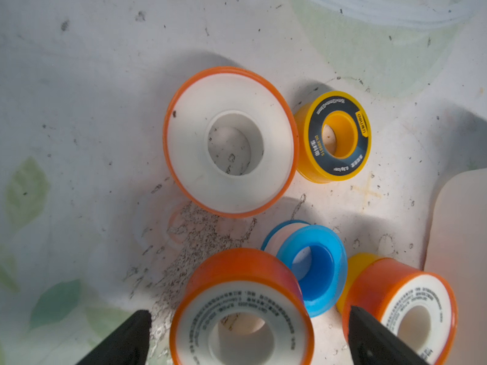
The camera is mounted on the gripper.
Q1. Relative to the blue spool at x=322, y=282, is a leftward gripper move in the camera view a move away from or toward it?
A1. Away from.

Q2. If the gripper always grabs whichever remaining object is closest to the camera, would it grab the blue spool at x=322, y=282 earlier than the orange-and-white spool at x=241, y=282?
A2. No.

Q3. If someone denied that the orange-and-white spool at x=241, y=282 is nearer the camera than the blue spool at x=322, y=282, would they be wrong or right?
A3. Wrong.

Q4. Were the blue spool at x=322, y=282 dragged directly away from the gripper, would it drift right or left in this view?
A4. Right.

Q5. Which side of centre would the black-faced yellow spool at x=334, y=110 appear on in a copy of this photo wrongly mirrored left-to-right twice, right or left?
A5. Right.

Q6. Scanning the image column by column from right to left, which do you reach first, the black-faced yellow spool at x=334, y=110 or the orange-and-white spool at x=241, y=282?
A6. The black-faced yellow spool.

